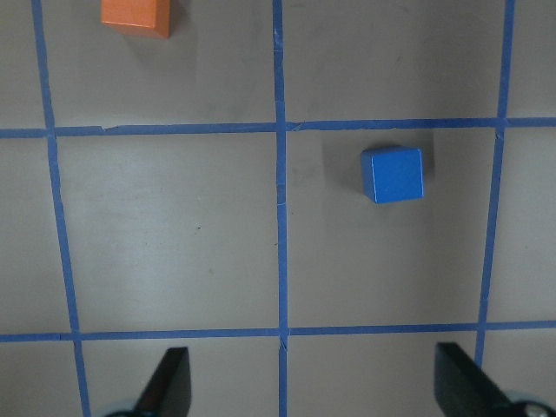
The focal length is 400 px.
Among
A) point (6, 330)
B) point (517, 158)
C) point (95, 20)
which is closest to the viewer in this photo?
point (95, 20)

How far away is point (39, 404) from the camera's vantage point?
1.632 ft

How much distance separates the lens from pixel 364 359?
490 mm

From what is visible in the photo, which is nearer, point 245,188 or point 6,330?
point 245,188

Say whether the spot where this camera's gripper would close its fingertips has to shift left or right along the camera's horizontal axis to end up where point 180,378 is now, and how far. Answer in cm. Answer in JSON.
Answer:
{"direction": "left", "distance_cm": 4.4}

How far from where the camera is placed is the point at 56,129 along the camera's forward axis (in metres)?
0.429

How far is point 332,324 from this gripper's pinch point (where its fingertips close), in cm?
33.4

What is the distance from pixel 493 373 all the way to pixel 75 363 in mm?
512

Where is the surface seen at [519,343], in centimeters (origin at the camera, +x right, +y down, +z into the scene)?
(29.1, 16.4, 48.9)

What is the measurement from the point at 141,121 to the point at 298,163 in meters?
0.173

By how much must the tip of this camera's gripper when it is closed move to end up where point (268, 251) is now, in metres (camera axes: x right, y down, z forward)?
(-0.024, -0.009, 0.301)

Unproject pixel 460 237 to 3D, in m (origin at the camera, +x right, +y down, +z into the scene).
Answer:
(0.205, 0.033, 0.460)

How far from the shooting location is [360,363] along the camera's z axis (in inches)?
19.35

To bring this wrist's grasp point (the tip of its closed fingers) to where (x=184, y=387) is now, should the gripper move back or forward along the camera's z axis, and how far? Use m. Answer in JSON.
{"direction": "back", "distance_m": 0.022}

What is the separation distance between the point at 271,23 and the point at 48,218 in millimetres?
322

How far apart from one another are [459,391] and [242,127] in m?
0.352

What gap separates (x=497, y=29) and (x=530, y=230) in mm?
223

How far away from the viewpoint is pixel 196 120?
1.410 ft

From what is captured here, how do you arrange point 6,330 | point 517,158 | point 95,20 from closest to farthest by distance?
point 95,20, point 517,158, point 6,330

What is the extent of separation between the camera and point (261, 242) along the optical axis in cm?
45.9

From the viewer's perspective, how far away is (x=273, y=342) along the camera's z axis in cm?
48.4

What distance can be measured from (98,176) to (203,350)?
0.235m

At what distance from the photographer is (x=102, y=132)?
1.414ft

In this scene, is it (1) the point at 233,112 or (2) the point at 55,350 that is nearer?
(1) the point at 233,112

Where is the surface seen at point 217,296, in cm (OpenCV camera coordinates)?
(-7.2, 10.3, 47.1)

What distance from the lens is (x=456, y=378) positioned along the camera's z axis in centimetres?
12.7
